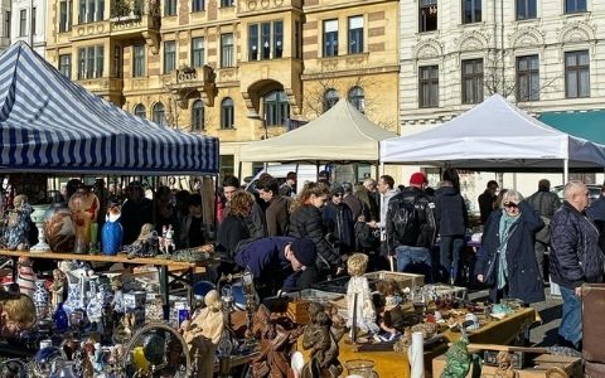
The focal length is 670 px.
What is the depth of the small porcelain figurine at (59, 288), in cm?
497.3
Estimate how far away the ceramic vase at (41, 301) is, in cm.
482.0
